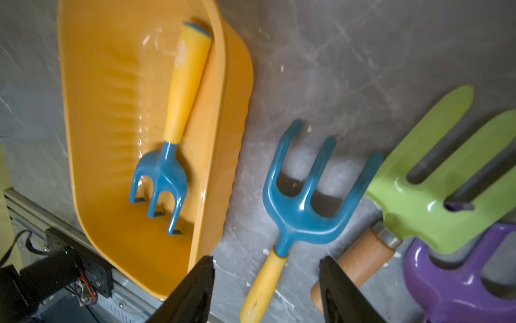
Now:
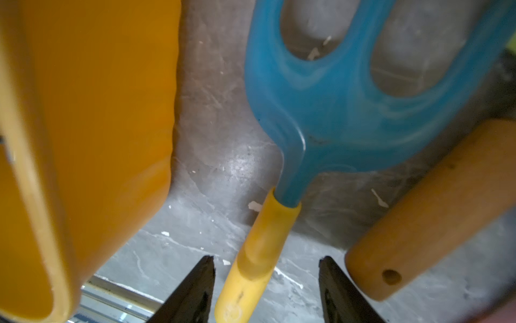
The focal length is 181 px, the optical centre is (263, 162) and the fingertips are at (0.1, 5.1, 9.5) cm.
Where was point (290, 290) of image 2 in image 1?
[286, 308]
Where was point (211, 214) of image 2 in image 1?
[241, 253]
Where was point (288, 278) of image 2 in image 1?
[285, 299]
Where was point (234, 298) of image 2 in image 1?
[251, 305]
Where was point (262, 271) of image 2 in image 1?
[268, 290]
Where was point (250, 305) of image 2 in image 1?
[260, 311]
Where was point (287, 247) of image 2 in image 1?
[283, 279]
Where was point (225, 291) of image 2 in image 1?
[246, 302]
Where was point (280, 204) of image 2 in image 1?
[276, 255]
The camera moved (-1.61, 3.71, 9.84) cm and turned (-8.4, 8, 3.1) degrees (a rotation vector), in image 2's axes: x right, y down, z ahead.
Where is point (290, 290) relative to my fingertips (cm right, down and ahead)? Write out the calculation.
Match in image 1: (286, 308)
Lens distortion: small
Without the rotation = (286, 308) rotated by (8.4, -8, -3.1) degrees = (266, 267)
Shift in x = 266 - 290 = -24 px
Pixels from centre = 266 - 263 = 3 px
Depth = (focal length * move right - pixels from centre * move ahead) / shift = (181 * (-1.61) - 3 * 9.84) / (-24) = (-291.41 - 29.52) / (-24) = -320.93 / (-24) = 13.4 cm
Right of the camera ≈ 2.0 cm
Down from the camera ≈ 8.9 cm
From the fingertips = (right, down, depth) - fingertips = (2.0, 8.9, 13.4) - (0.1, 5.1, 9.5) = (1.9, 3.8, 3.9) cm
Between the fingers? no
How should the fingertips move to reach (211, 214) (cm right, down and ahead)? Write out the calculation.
Match in image 1: (241, 253)
Lens distortion: small, but non-square pixels can throw off triangulation
Estimated depth ≈ 12.2 cm
Right of the camera ≈ -3.5 cm
Down from the camera ≈ 3.3 cm
From the fingertips = (right, down, depth) - fingertips = (-3.5, 3.3, 12.2) - (0.1, 5.1, 9.5) = (-3.6, -1.8, 2.7) cm
Between the fingers? no
